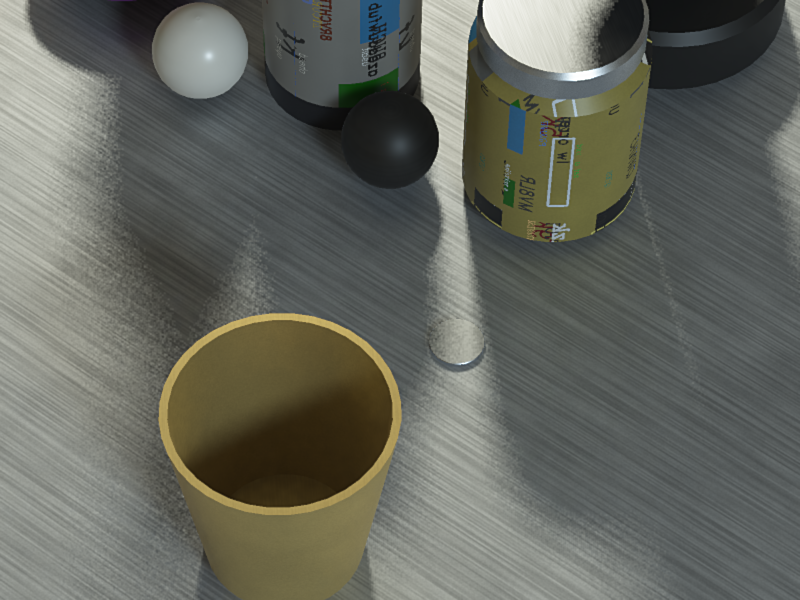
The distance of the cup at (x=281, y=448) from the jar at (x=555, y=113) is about 0.16m.
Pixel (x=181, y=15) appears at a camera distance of 1.17m.
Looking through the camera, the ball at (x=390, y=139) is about 1.13m away.
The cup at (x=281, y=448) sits 1.07m from the camera.
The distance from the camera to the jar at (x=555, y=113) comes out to 1.08m.
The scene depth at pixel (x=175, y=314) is 1.12m.
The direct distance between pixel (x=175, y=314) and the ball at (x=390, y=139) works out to 0.11m.
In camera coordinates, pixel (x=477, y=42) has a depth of 1.09m.
